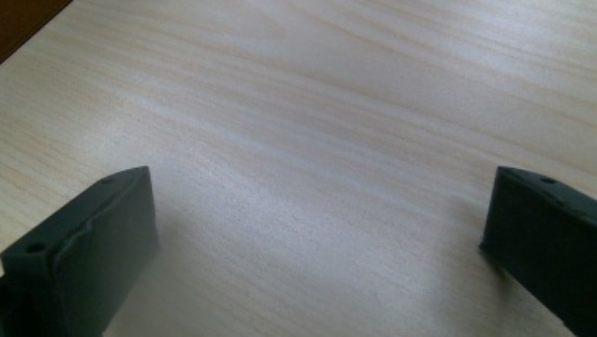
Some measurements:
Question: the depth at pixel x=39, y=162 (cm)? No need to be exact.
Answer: 11 cm

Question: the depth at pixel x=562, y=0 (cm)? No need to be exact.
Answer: 14 cm

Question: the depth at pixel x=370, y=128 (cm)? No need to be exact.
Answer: 12 cm

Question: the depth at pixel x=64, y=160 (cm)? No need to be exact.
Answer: 11 cm

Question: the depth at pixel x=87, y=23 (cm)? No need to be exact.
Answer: 13 cm

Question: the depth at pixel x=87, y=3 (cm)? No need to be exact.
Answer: 14 cm

